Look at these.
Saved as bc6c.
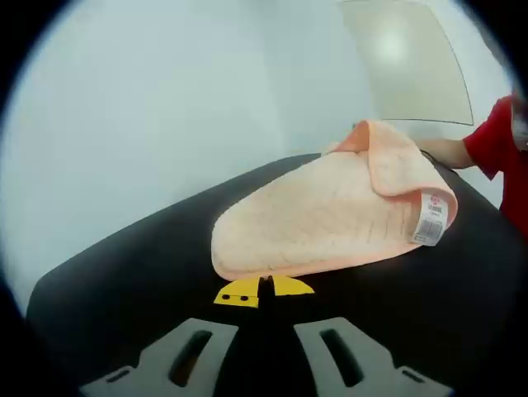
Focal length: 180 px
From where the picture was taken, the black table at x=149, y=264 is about 156 mm away.
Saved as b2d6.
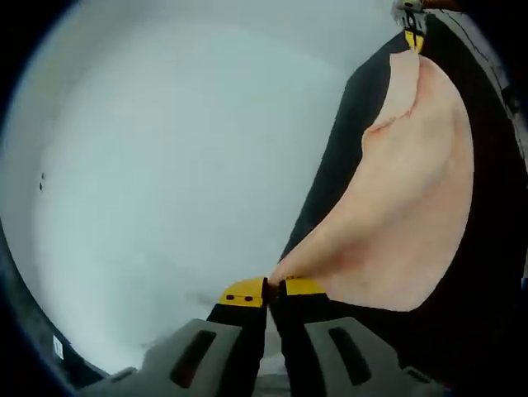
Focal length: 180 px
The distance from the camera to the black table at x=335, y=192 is 487 mm.
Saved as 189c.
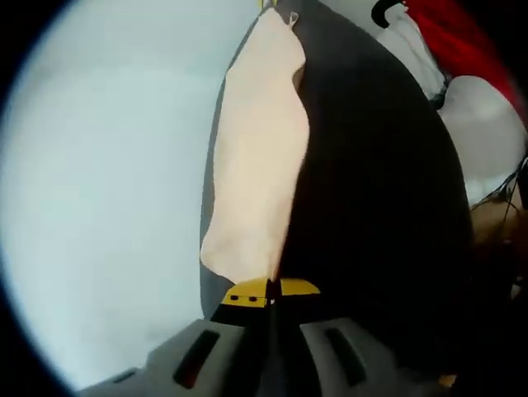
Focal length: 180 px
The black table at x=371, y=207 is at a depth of 74 mm.
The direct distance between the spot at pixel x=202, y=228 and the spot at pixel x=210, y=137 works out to 405 mm.
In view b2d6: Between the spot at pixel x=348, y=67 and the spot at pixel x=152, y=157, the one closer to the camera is the spot at pixel x=152, y=157.
